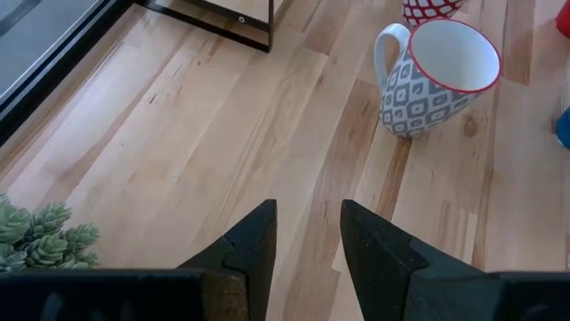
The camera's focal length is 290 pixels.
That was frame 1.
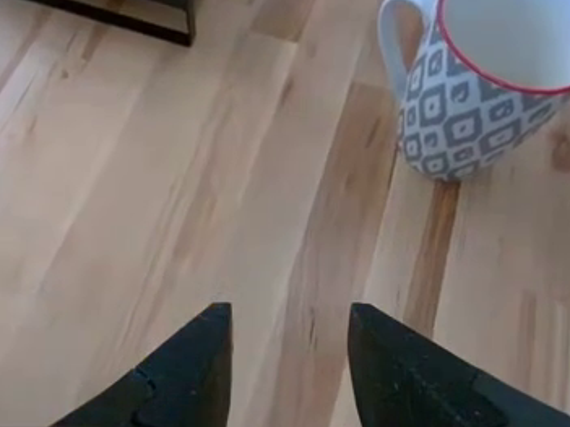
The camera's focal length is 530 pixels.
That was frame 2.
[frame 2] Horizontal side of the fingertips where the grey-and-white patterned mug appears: right
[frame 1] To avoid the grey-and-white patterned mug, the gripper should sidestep left.
